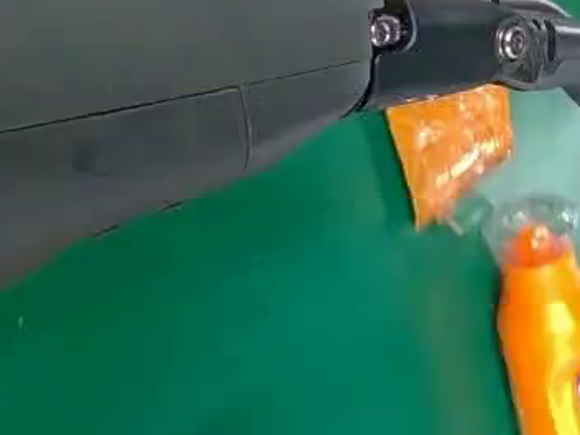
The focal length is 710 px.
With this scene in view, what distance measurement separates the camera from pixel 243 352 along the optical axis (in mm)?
334

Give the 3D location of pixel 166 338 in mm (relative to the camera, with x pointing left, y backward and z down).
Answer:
(49, -307, 50)

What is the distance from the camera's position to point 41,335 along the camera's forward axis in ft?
0.891

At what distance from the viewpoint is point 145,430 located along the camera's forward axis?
11.84 inches

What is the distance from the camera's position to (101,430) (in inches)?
11.32

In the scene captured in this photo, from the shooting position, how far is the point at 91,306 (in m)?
0.284

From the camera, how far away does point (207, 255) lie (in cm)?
31.8

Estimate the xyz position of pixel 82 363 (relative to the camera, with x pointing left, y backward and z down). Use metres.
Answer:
(0.074, -0.282, 0.055)

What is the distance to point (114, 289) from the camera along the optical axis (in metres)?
0.290

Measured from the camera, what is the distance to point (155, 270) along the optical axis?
30.1cm

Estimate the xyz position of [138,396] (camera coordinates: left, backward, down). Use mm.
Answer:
(58, -299, 72)

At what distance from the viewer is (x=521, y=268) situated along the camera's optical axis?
43.9 cm
